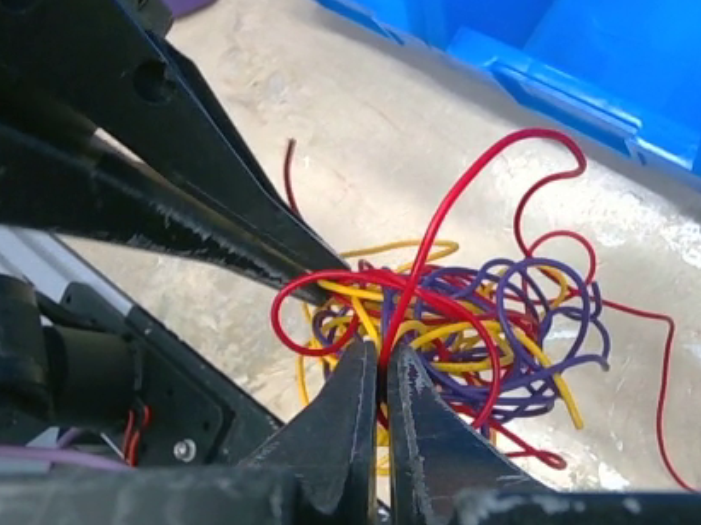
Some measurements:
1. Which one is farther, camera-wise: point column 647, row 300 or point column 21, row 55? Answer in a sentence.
That would be point column 647, row 300.
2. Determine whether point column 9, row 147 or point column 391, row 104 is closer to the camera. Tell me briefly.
Should be point column 9, row 147.
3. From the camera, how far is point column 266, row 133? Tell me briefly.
Roughly 45.0 cm from the viewpoint.
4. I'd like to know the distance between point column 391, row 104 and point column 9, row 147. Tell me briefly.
About 29.8 cm.
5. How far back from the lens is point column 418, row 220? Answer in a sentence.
The depth is 36.8 cm.
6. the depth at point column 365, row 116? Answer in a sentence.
The camera is 40.5 cm from point column 365, row 116.
